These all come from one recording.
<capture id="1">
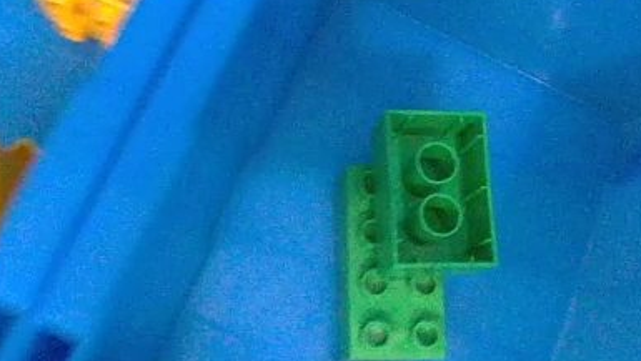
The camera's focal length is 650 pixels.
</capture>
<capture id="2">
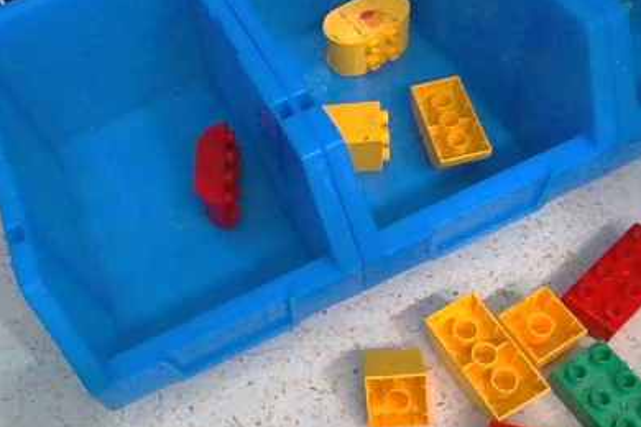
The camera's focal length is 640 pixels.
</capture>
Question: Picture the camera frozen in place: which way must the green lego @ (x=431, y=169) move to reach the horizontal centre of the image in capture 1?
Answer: left

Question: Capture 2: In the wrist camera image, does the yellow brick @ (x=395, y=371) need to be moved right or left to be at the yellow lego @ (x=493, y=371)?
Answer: right

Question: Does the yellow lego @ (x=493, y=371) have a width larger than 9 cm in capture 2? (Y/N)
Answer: N

